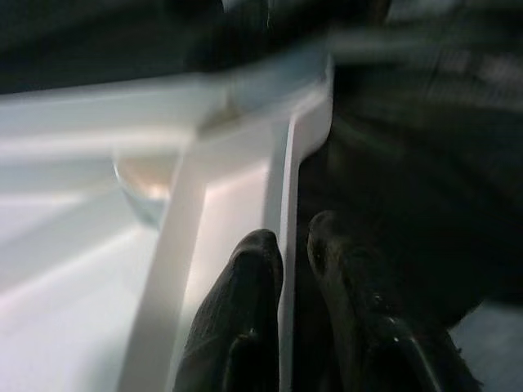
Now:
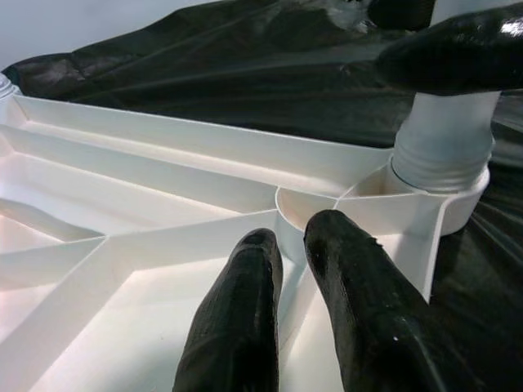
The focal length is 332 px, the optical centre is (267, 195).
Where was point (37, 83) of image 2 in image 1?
out of view
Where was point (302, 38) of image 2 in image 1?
out of view
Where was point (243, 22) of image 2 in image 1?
out of view
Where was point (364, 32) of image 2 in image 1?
out of view
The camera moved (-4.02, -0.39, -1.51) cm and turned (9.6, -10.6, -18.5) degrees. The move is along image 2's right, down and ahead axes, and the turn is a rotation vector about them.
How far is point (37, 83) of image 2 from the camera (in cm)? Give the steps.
In image 1: out of view, so can't triangulate
Estimated depth: about 43.2 cm
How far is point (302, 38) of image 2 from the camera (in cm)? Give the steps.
In image 1: out of view, so can't triangulate
Estimated depth: about 42.8 cm
